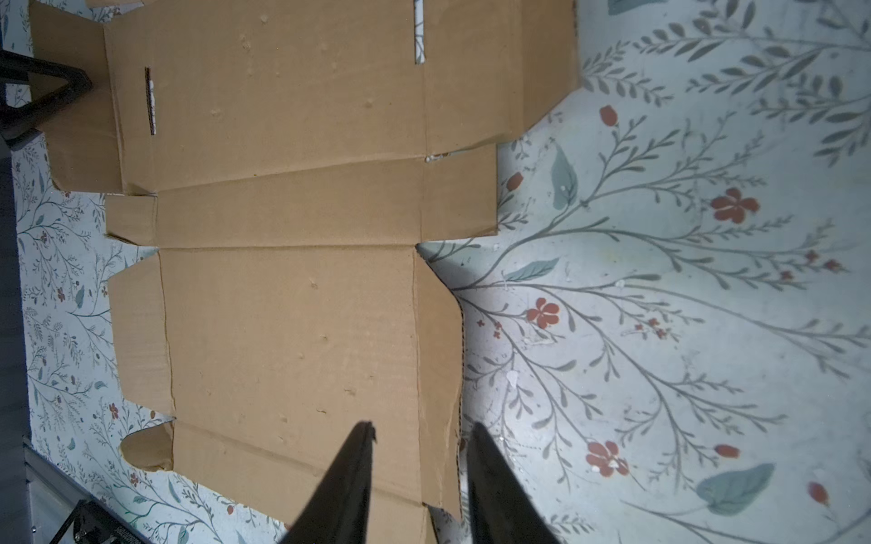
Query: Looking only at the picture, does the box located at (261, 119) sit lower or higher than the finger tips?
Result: The box located at (261, 119) is higher in the picture.
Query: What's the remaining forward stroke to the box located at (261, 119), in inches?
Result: The box located at (261, 119) is 7.7 inches ahead.
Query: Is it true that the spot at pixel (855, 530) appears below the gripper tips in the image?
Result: Yes.
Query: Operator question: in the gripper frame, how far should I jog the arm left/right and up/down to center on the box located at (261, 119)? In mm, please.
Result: It's 118 millimeters to the left and 75 millimeters up.
